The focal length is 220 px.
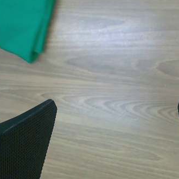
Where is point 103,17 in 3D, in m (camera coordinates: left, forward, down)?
(-0.023, 0.337, -0.115)

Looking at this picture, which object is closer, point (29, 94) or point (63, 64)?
point (63, 64)

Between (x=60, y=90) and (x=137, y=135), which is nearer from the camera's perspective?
(x=137, y=135)

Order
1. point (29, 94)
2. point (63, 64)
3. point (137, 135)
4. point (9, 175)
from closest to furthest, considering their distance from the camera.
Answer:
1. point (9, 175)
2. point (137, 135)
3. point (63, 64)
4. point (29, 94)

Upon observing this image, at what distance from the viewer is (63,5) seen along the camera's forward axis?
0.366 m

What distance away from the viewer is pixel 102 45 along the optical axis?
34.6 cm

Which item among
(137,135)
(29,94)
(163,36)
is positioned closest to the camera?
(163,36)

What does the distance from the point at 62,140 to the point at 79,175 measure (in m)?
0.072

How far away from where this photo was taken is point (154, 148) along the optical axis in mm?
332

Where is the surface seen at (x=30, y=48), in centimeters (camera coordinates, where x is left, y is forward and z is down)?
(10.4, 39.6, -7.4)

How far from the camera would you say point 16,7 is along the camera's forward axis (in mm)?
400

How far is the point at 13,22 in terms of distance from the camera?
1.335 feet

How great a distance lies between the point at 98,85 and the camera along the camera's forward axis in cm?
35.9

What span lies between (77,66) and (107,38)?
72mm

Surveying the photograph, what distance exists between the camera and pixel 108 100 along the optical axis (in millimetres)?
354

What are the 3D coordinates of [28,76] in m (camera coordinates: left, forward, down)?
(0.111, 0.418, -0.025)

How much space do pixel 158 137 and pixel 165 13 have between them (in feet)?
0.615

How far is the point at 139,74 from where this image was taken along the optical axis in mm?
325

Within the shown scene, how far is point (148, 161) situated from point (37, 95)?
0.750ft

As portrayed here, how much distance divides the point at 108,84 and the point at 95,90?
0.086 ft

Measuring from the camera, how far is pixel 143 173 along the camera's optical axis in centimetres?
34.6

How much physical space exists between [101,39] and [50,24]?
0.100 meters

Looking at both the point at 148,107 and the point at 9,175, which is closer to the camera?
the point at 9,175
